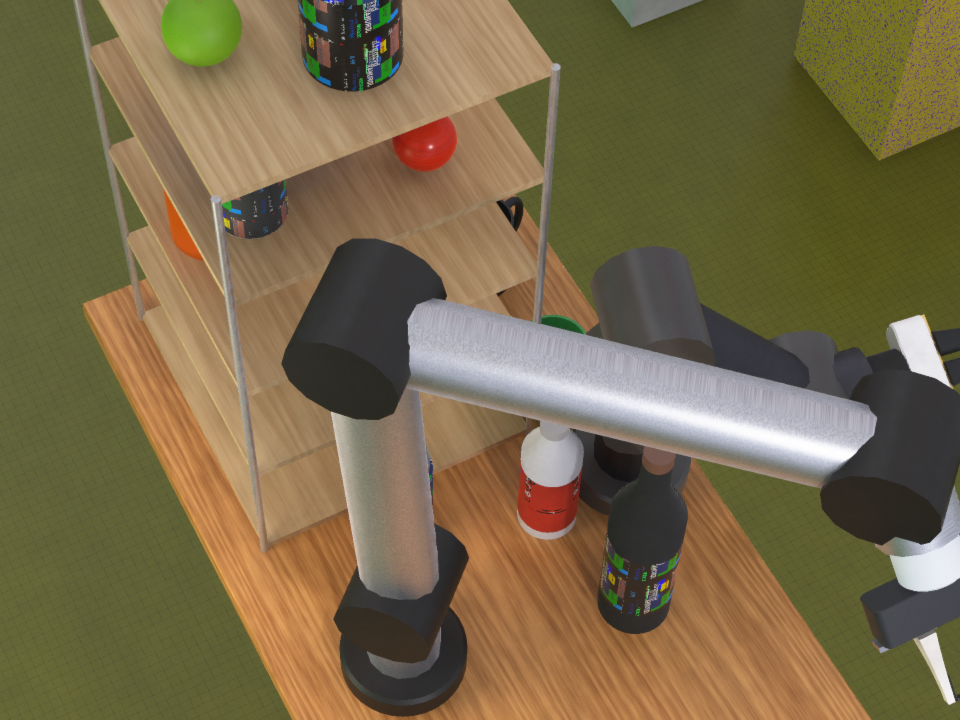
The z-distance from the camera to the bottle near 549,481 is 2.10 meters.
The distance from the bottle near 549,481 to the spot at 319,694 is 0.32 meters.
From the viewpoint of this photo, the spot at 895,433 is 1.63 meters away.
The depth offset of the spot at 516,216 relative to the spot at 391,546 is 0.53 meters.
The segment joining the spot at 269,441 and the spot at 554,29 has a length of 1.87 meters.
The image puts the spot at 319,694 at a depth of 2.10 meters.
